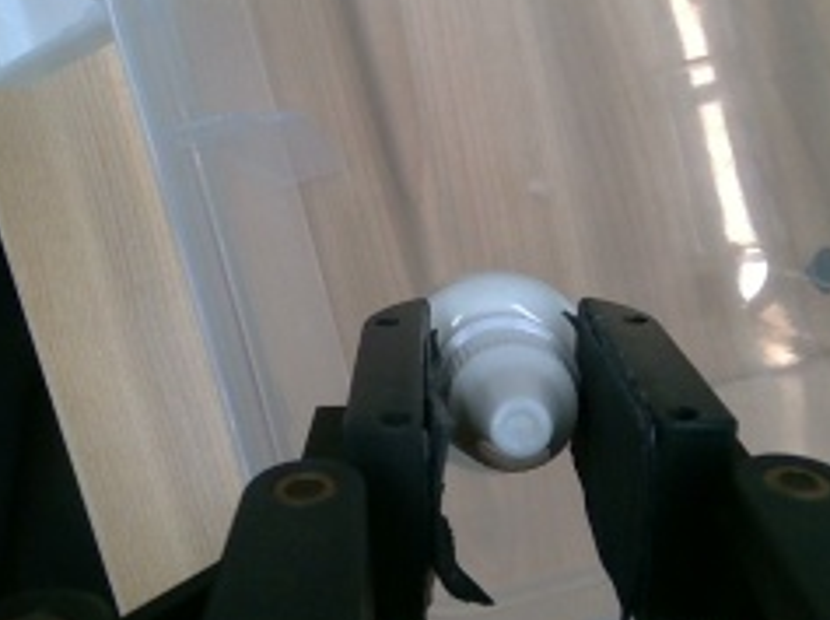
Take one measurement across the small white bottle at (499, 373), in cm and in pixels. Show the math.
Real size ≈ 1.7 cm
Opposite edges: (446, 373), (576, 373)
Size in the image = 576 - 446 = 130 px
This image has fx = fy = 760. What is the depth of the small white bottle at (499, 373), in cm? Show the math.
Depth = focal length * real size / size in the image = 760 * 1.7 / 130 = 9.9 cm
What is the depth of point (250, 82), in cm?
22.0
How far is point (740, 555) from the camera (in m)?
0.069
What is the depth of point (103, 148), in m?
0.221
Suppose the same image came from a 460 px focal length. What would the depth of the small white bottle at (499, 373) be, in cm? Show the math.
Depth = focal length * real size / size in the image = 460 * 1.7 / 130 = 6.0 cm
